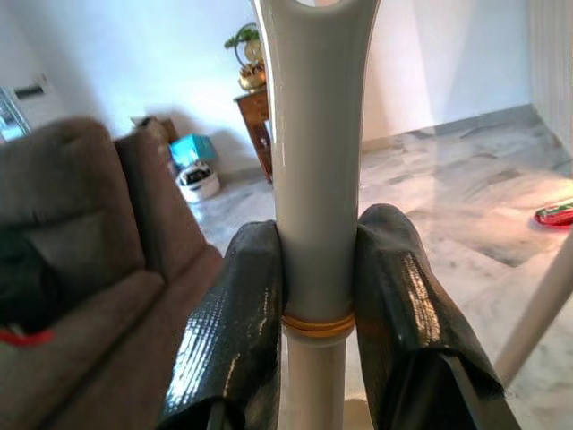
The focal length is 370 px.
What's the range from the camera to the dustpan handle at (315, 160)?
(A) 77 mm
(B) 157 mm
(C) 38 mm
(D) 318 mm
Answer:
(A)
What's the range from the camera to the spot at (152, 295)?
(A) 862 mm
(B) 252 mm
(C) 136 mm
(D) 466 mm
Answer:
(A)
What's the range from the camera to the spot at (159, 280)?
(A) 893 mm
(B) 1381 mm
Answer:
(A)
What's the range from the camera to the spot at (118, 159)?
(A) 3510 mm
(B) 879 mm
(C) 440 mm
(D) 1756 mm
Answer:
(B)
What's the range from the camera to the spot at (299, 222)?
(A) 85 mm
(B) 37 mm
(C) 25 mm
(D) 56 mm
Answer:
(A)
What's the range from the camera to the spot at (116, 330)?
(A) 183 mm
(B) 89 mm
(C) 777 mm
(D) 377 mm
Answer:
(C)
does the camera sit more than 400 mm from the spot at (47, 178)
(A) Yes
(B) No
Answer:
(A)
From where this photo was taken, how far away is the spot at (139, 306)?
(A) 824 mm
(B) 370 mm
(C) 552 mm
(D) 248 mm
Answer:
(A)
